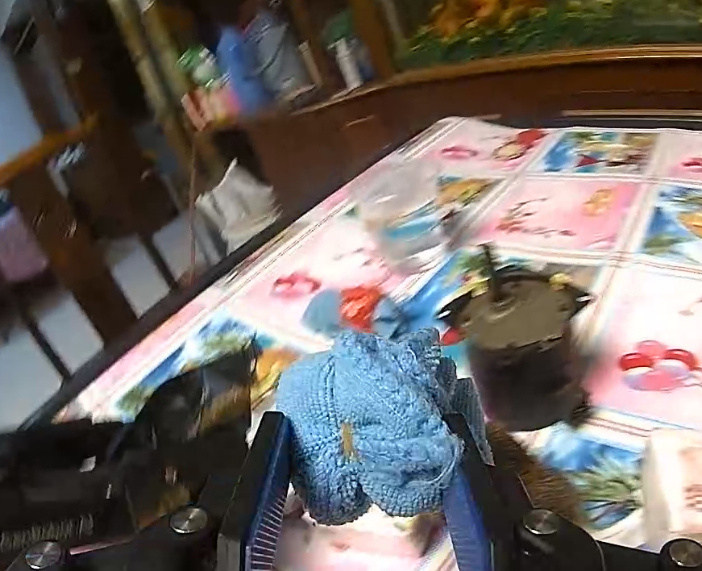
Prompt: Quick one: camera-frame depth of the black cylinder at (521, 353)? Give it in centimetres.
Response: 20.1 centimetres, roughly.

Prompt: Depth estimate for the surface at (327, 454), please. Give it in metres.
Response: Maybe 0.116 metres.

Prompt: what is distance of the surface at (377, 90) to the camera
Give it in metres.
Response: Approximately 1.510 metres.

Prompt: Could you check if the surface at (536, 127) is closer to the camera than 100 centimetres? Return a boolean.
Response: True

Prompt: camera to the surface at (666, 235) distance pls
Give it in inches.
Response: Around 12.5 inches.

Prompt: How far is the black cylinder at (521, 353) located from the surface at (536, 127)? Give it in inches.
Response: Straight line: 19.9 inches.

